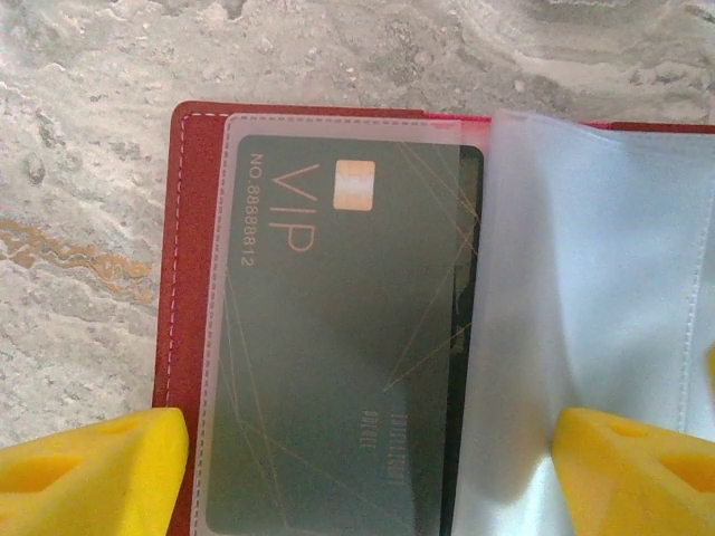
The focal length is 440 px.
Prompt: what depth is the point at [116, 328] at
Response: The camera is 0.104 metres from the point at [116, 328].

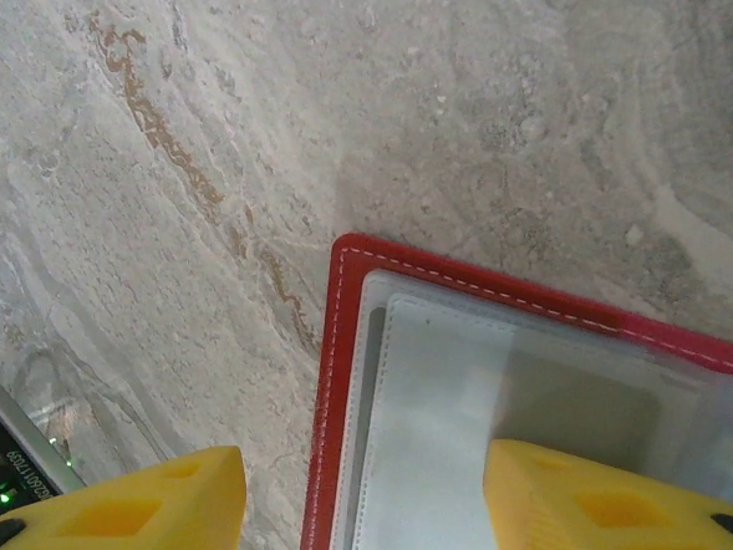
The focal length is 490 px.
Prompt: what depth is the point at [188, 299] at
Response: The camera is 0.152 metres from the point at [188, 299].

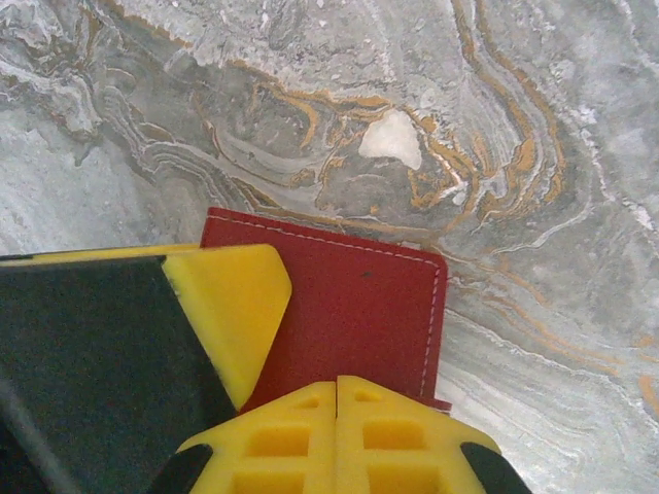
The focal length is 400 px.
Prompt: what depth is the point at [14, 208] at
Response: The camera is 0.183 metres from the point at [14, 208].

